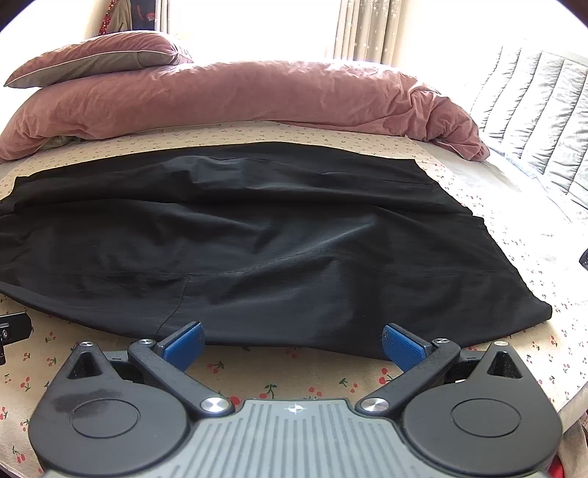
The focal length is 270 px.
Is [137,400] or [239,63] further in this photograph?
[239,63]

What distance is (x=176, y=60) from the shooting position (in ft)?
1.970

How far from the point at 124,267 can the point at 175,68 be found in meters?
0.625

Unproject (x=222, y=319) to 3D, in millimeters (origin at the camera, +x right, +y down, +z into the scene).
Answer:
(-55, 44, 192)

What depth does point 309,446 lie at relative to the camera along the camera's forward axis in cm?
4.3

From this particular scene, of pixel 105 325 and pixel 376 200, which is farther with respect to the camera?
pixel 376 200

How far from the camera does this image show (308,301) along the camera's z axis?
20.8 centimetres

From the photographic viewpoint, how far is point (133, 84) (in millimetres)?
497

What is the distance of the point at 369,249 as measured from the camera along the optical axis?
0.286 metres

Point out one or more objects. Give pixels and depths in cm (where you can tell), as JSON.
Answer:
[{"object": "pants", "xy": [276, 250], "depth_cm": 28.4}, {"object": "grey quilted cover", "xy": [540, 110]}]

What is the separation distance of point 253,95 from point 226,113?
83 millimetres

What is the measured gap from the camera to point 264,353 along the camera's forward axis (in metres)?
0.198

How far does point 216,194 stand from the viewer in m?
0.324

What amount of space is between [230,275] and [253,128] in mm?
528

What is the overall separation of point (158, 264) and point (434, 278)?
0.950 ft

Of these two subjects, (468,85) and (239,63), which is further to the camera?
(468,85)

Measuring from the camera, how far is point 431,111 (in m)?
0.718

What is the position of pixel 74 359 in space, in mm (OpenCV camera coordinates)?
(-72, 32, 61)
